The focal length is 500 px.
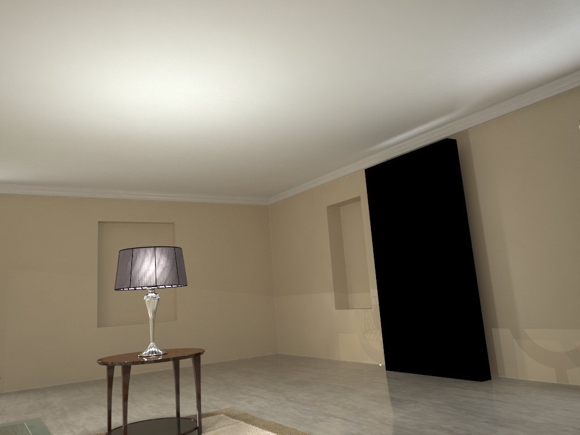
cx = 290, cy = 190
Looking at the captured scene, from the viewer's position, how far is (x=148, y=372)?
6340 millimetres

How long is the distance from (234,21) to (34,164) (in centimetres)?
348

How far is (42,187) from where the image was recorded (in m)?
6.19

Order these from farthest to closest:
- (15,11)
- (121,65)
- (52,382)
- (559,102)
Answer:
(52,382)
(559,102)
(121,65)
(15,11)

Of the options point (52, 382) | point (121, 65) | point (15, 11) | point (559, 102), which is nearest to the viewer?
point (15, 11)

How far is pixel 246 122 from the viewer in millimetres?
4504

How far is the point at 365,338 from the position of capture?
19.2ft

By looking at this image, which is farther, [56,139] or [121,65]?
[56,139]

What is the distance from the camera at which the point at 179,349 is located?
11.6 feet

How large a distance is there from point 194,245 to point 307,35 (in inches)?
182

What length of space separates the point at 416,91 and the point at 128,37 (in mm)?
2271

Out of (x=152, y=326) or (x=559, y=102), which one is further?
(x=559, y=102)

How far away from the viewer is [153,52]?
3.15 meters

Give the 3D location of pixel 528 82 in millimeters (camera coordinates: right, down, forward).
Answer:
(1928, -874, 4050)

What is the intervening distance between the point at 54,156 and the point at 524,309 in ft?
15.2

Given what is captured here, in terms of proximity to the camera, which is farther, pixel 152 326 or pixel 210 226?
pixel 210 226

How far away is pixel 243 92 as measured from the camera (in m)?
3.85

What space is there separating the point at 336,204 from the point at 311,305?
1441 mm

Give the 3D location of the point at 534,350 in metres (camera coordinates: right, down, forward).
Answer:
(2.00, 1.31, 4.10)

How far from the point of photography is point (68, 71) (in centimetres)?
331

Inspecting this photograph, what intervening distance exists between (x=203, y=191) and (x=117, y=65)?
13.0 ft

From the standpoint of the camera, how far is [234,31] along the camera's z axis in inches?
117

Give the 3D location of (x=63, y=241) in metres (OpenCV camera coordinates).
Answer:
(-2.81, 0.63, 6.22)
